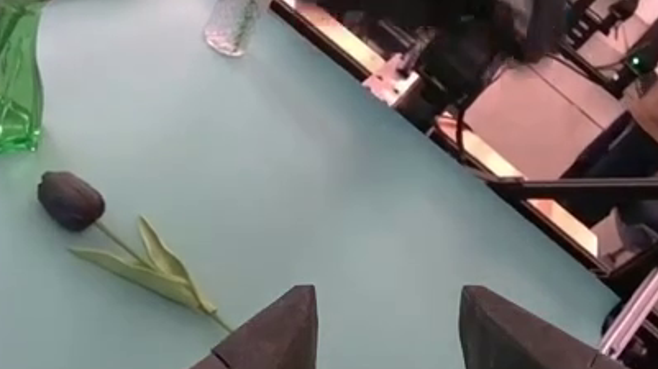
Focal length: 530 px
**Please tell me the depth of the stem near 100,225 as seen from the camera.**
15.5 inches

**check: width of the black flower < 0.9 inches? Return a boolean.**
false

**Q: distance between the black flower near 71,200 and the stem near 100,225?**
1.4 inches

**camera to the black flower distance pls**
14.4 inches

